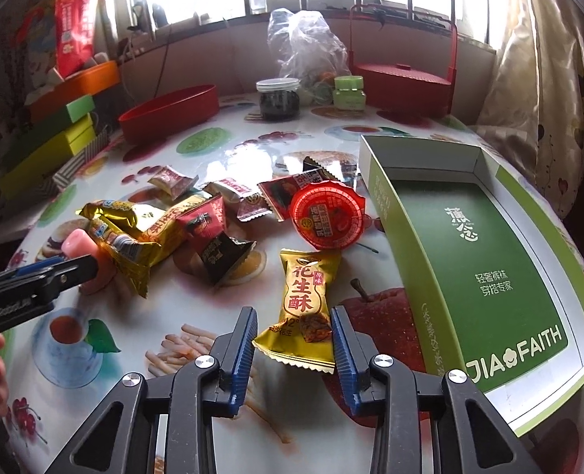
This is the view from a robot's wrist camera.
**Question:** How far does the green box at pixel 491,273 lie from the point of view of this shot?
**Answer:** Around 135 millimeters.

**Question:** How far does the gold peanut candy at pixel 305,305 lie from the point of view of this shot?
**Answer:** Around 113 millimeters.

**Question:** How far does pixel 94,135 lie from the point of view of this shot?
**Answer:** Around 440 millimeters.

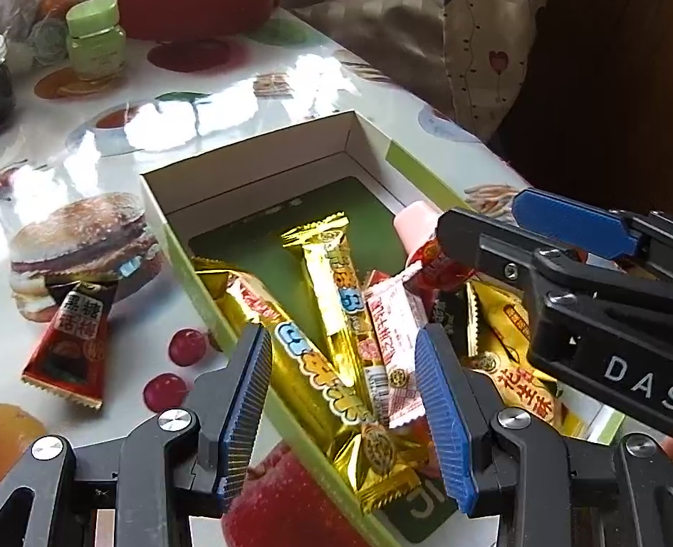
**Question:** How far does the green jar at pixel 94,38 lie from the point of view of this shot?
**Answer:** Around 290 millimeters.

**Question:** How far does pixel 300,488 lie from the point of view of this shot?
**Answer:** Around 168 millimeters.

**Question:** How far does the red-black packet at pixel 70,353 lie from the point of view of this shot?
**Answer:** Around 167 millimeters.

